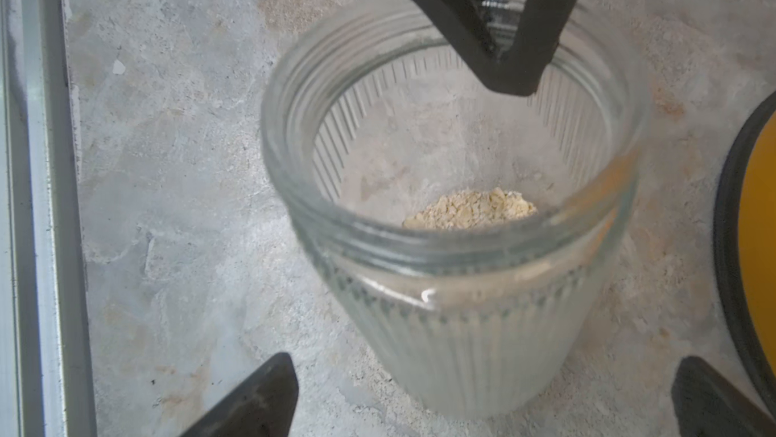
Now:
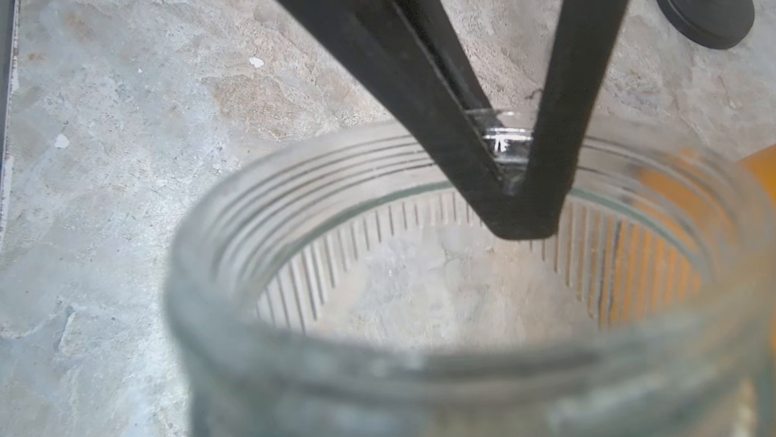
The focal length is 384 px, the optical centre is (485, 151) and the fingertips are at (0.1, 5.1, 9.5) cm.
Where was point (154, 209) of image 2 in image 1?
[213, 132]
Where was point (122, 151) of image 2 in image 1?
[175, 74]
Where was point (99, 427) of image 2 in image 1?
[191, 348]
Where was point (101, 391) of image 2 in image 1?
[188, 314]
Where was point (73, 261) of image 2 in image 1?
[145, 188]
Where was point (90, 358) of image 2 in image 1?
[173, 282]
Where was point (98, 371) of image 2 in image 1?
[183, 295]
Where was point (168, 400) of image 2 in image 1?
[250, 324]
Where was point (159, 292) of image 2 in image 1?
[229, 215]
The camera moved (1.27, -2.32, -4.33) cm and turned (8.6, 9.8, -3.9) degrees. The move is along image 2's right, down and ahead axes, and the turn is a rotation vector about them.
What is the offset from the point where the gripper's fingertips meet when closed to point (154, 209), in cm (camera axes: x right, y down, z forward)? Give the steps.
In image 1: (213, 132)
Lens distortion: small
Without the rotation = (213, 132) rotated by (-8.6, -9.8, 3.9) degrees = (100, 168)
Parallax in x = 100 - 154 = -54 px
Pixels from centre = 100 - 485 = -385 px
Depth = (focal length × move right - pixels from centre × move ahead) / parallax = (384 × 1.27 - (-385) × (-4.33)) / (-54) = (487.68 - 1667.05) / (-54) = -1179.37 / (-54) = 21.8 cm
Right of the camera ≈ -18.8 cm
Down from the camera ≈ 3.0 cm
From the fingertips = (right, down, depth) - fingertips = (-18.8, 3.0, 21.8) - (0.1, 5.1, 9.5) = (-18.9, -2.1, 12.3) cm
Is that point where the fingertips would close? no
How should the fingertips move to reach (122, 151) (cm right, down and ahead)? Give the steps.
In image 1: (175, 74)
Lens distortion: small
Without the rotation = (175, 74) rotated by (-8.6, -9.8, 3.9) degrees = (64, 98)
Parallax in x = 64 - 122 = -58 px
Pixels from centre = 64 - 485 = -421 px
Depth = (focal length × move right - pixels from centre × move ahead) / parallax = (384 × 1.27 - (-421) × (-4.33)) / (-58) = (487.68 - 1822.93) / (-58) = -1335.25 / (-58) = 23.0 cm
Right of the camera = (x - centre x) × depth / focal length = (122 - 485) × 23.0 / 384 = -21.7 cm
Down from the camera = (y - centre y) × depth / focal length = (151 - 151) × 23.0 / 384 = 0.0 cm
From the fingertips = (right, down, depth) - fingertips = (-21.7, 0.0, 23.0) - (0.1, 5.1, 9.5) = (-21.8, -5.1, 13.5) cm
Is that point where the fingertips would close? no
